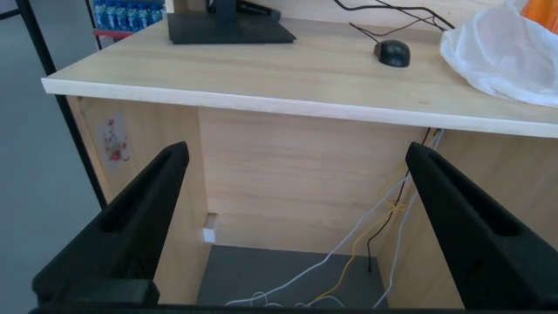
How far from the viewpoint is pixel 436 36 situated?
0.658m

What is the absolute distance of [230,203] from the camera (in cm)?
110.6

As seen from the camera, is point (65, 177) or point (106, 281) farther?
point (65, 177)

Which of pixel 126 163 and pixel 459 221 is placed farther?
pixel 126 163

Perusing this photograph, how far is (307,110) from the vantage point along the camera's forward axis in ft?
1.160

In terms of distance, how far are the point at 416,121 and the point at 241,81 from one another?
0.756 ft

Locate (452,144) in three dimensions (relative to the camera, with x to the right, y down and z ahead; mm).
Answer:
(487, -56, 790)

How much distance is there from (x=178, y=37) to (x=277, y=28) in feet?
0.645

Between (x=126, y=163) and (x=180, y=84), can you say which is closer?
(x=180, y=84)

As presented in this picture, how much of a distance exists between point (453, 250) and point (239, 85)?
320 millimetres

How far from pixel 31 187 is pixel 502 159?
1.864 metres

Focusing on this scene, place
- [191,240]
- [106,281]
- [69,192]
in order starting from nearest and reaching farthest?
[106,281], [191,240], [69,192]

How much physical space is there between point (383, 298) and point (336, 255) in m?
0.241

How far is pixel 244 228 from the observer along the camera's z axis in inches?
47.22

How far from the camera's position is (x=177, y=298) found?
0.871 meters

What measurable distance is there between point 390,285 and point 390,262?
89mm

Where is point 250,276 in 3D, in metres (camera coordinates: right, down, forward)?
(-0.110, 0.457, 1.157)

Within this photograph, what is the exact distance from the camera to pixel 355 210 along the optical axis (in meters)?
1.098

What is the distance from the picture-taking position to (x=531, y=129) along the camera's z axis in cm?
36.2

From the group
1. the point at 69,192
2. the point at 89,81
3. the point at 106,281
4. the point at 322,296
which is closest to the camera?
the point at 106,281

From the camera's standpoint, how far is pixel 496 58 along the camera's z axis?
38.8 centimetres

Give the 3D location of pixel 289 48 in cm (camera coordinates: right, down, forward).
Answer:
(2.0, -20.6, 50.4)

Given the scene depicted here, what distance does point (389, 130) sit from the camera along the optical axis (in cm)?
87.7
